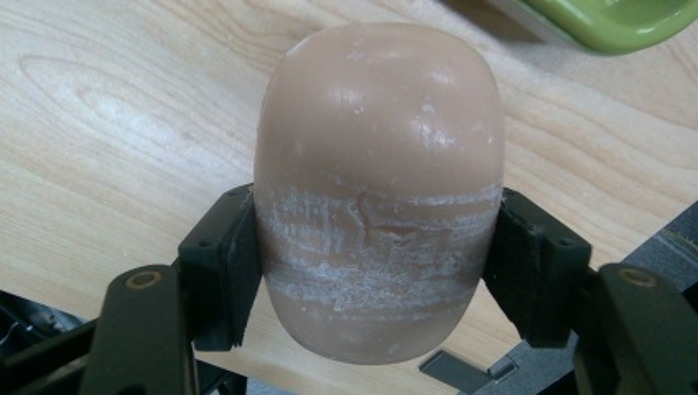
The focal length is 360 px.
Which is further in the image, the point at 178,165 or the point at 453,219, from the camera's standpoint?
the point at 178,165

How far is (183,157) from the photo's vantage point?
15.2cm

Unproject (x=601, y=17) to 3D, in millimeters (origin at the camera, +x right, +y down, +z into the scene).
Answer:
(68, -48, 95)

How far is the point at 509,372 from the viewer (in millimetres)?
244

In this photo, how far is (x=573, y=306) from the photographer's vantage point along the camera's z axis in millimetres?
70

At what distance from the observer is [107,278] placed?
0.604 ft

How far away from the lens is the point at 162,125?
146mm

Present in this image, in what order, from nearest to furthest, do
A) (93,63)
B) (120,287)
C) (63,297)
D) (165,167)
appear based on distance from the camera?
(120,287), (93,63), (165,167), (63,297)

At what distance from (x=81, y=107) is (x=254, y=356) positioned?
0.158 m

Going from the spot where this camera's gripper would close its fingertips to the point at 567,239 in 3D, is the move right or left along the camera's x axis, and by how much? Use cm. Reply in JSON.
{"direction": "right", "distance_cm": 3.4}

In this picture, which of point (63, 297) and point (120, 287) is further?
point (63, 297)

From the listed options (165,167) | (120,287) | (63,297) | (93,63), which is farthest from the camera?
(63,297)

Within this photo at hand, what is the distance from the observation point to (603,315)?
61 mm

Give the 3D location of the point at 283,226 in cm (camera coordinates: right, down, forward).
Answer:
(-1.4, 0.6, 7.8)

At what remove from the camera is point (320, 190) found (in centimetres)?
7.1

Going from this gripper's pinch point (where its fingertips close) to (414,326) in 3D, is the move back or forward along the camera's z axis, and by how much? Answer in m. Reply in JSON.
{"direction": "back", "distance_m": 0.029}

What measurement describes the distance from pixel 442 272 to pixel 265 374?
18.6cm

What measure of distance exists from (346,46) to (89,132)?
5.25 inches

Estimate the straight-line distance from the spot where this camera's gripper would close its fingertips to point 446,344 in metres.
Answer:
0.136

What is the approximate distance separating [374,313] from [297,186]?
0.034m

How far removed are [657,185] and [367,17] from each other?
0.488ft

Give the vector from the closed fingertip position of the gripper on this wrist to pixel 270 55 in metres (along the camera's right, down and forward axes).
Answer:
(-0.038, -0.059, 0.021)

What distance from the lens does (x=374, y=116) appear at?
0.065 m

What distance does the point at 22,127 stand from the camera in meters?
0.146

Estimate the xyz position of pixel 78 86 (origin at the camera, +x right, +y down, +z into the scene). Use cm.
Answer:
(-10.5, -4.3, 13.8)

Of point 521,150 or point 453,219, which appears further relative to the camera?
point 521,150
